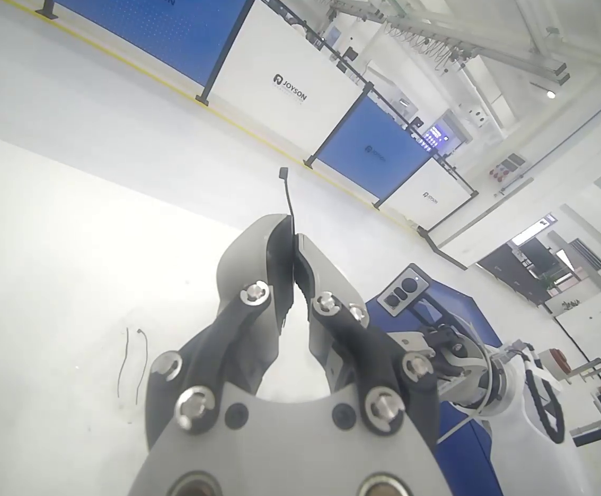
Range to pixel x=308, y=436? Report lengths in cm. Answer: roughly 6.3 centimeters
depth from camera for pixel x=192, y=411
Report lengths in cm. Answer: roughly 6.4 centimeters
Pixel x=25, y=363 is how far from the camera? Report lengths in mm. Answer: roughly 255 millimeters
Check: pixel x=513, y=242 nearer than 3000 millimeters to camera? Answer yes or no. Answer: no
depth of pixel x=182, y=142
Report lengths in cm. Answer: roughly 202.1 centimeters
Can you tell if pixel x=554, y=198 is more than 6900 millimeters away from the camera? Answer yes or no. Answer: no
